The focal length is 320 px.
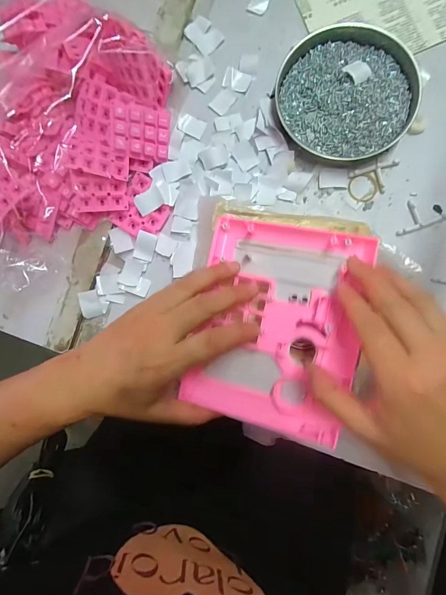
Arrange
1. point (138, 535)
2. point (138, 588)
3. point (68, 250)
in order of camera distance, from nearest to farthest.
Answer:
1. point (138, 588)
2. point (138, 535)
3. point (68, 250)

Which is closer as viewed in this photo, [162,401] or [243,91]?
[162,401]

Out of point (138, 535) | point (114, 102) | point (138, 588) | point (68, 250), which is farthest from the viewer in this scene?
point (68, 250)

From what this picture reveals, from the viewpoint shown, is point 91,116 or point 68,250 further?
point 68,250

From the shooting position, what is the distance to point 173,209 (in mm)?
340

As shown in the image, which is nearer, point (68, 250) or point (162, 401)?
point (162, 401)

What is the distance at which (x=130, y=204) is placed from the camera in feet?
1.092

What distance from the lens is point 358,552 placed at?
2.571 ft

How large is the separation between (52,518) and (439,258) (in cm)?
50.3

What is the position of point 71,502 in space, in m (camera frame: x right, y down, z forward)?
(-0.181, 0.245, 0.384)

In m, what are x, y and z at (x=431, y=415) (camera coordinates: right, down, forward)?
(0.120, 0.068, 0.184)

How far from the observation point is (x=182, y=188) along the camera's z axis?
0.346 metres

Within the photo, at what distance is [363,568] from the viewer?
0.793 m

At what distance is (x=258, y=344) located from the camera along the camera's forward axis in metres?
0.271

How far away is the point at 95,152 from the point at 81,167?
0.072 ft

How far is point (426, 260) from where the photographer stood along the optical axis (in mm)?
321

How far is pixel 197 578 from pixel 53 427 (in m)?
0.149

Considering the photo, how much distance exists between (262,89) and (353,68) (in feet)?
0.307

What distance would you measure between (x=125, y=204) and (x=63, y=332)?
15.1 centimetres

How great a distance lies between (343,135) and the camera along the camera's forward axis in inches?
12.97

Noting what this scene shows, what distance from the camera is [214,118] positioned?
34.8cm

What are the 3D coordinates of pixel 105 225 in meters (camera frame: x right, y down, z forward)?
(-0.128, -0.078, 0.347)
